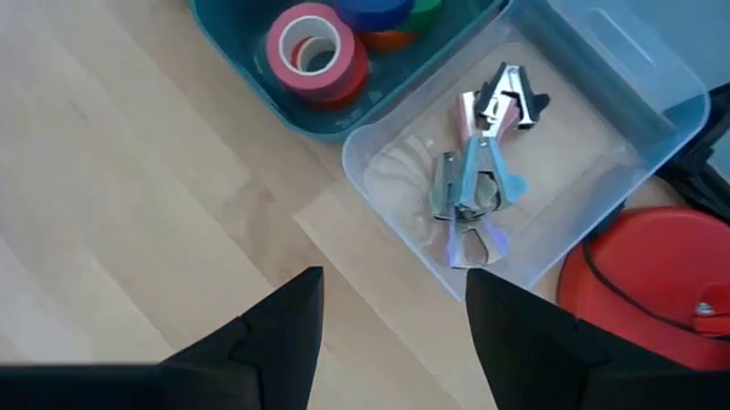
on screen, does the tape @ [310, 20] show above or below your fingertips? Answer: above
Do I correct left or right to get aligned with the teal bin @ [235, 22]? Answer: left
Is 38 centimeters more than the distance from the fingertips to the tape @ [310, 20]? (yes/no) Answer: yes
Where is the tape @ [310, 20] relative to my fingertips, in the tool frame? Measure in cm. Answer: 4.6 centimeters to the left / 8.8 centimeters up / 20.7 centimeters forward
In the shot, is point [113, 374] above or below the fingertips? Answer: below
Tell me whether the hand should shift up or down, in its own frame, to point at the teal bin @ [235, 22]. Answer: up
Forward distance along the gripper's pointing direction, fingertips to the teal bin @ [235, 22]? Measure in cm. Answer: 22.8 centimeters
